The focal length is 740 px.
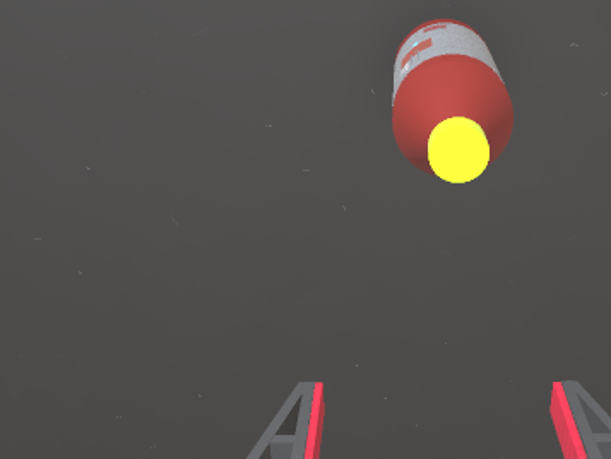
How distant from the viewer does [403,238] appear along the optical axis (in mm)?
574

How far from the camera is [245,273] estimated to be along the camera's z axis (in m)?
0.604

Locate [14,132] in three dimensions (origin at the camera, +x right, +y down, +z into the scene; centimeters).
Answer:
(-21.1, -7.1, 57.3)

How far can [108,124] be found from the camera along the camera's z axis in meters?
0.561

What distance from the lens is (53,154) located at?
1.894 feet

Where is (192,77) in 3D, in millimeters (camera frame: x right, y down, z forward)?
(-78, -107, 537)

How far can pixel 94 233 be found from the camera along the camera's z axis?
60.4 centimetres

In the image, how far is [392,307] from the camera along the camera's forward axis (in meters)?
0.603

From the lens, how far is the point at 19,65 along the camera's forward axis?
0.549m

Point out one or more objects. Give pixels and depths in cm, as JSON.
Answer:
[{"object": "bottle", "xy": [449, 101], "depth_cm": 37.8}]

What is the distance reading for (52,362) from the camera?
0.666 m
